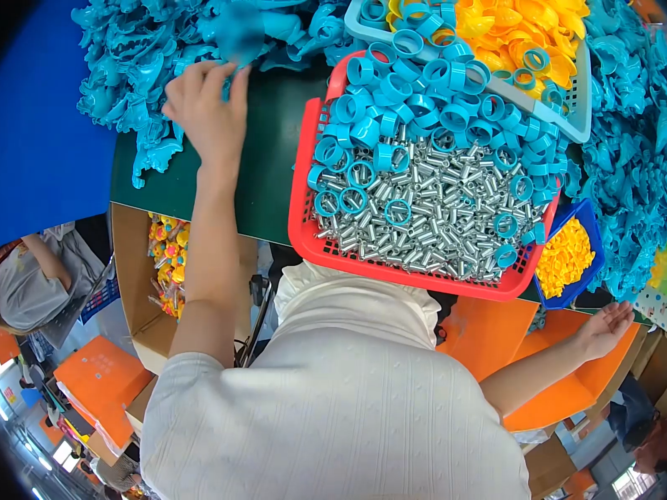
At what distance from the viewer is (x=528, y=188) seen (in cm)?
20.6

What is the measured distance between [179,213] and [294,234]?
0.675 feet

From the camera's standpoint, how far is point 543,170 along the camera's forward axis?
18.7 centimetres

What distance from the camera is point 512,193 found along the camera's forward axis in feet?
0.715

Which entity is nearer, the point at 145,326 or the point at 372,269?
the point at 372,269

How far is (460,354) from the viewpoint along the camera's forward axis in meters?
0.561

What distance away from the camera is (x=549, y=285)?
0.901 ft

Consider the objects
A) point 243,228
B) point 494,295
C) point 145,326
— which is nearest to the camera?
point 494,295

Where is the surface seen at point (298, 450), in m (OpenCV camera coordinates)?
(-0.025, 0.128, 0.127)

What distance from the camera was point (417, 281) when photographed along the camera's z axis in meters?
0.264

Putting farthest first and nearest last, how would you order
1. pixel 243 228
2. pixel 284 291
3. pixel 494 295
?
pixel 284 291 → pixel 243 228 → pixel 494 295

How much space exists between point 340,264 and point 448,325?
54.6cm

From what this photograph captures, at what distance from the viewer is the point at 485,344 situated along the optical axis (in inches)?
18.20

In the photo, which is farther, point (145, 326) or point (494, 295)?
point (145, 326)

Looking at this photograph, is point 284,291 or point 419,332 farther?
point 284,291

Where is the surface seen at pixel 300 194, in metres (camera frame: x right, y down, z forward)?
(-0.032, -0.053, 0.244)

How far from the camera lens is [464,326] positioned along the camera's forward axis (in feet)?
1.892

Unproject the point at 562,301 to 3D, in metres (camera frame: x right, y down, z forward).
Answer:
(0.339, 0.077, 0.264)

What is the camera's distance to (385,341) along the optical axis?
0.217 metres

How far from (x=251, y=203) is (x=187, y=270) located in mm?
119

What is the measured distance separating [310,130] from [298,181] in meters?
0.051

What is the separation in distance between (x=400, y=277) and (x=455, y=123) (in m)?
0.166

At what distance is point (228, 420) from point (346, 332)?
0.124m
